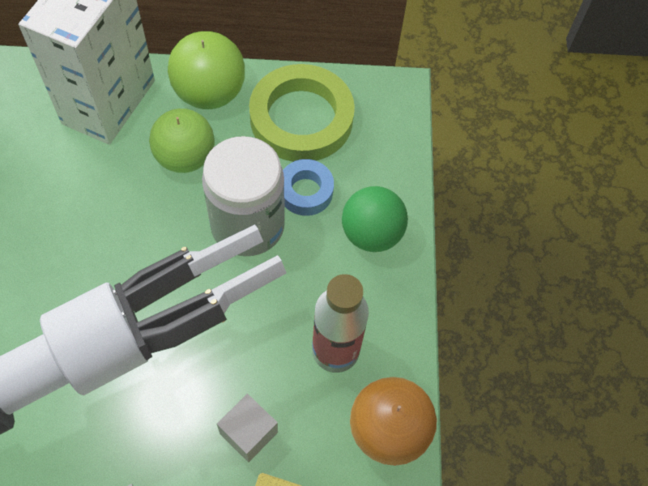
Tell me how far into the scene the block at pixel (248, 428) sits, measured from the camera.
From where the picture was taken, the block at pixel (248, 428) is about 725 millimeters away.
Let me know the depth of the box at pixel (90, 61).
The distance between the lens and the box at pixel (90, 61) is 784 millimeters.
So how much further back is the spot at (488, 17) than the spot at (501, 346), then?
Behind the spot at (501, 346), at a greater camera distance, sits the spot at (488, 17), by 368 millimeters.
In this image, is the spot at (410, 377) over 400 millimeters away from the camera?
Yes.
